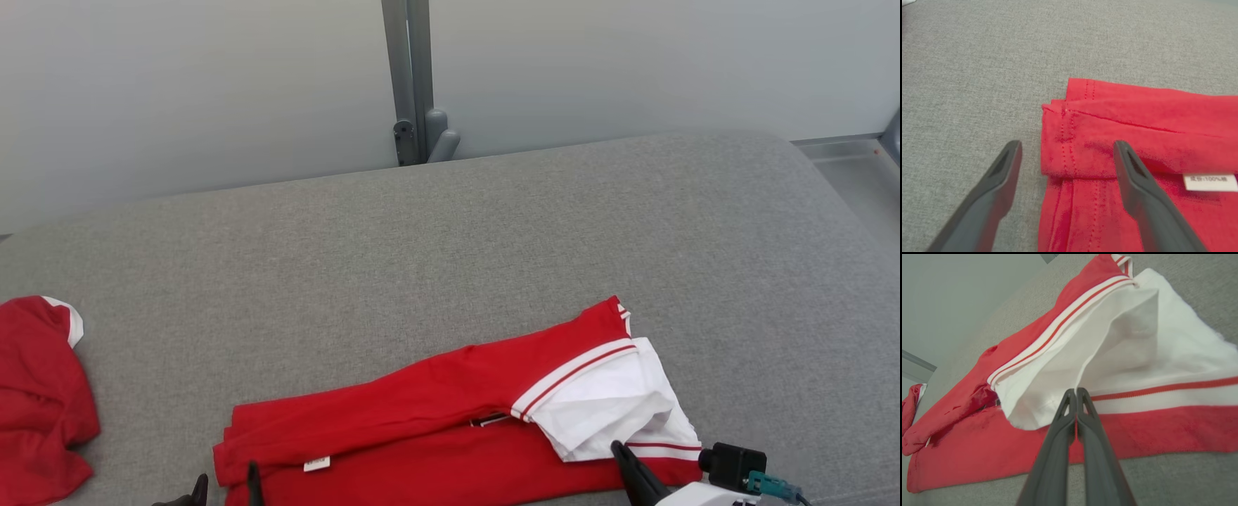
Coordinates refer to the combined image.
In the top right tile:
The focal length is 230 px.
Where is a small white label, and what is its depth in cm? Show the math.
Pixel: (1210, 183)
Edge pixels: (1184, 182), (1237, 182)
Size in the image = 1237 − 1184 = 53 px
Physical size ≈ 2.8 cm
Depth = focal length × physical size ÷ size in the image = 230 × 2.8 ÷ 53 = 12.2 cm
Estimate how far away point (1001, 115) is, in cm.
15.4
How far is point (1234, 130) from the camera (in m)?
0.14
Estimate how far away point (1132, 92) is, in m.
0.15
